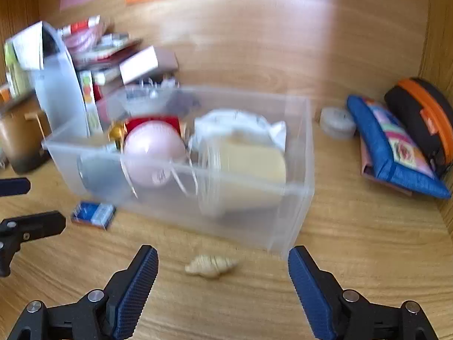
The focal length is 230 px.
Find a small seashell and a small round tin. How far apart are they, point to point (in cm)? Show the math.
Small seashell: pixel (211, 265), depth ≈ 16.6 cm
Small round tin: pixel (337, 122), depth ≈ 31.6 cm
Gap across the image ≈ 25.0 cm
Depth gap = 31.6 - 16.6 = 15.0 cm
Straight-line distance = √(gap across the image² + depth gap²) = √(25.0² + 15.0²) = 29.2 cm
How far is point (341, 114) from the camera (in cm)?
32.6
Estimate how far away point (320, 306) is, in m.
0.072
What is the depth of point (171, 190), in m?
0.167
